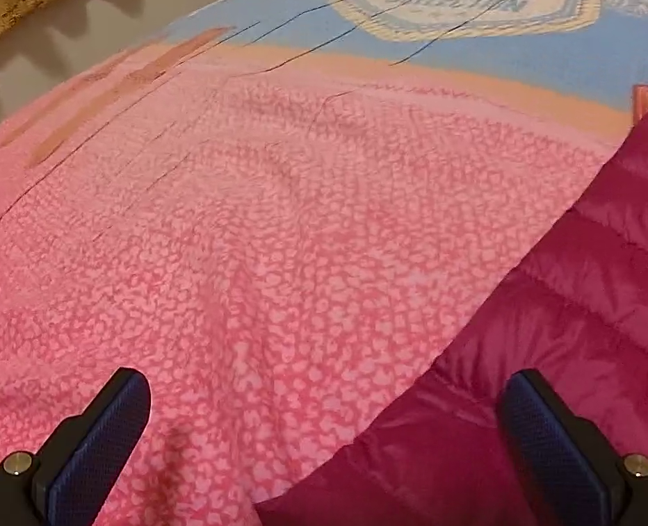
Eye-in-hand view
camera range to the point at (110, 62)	46 cm
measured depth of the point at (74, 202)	24 cm
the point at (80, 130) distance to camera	32 cm
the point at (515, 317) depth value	13 cm
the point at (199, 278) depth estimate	18 cm
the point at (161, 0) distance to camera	121 cm
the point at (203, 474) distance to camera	12 cm
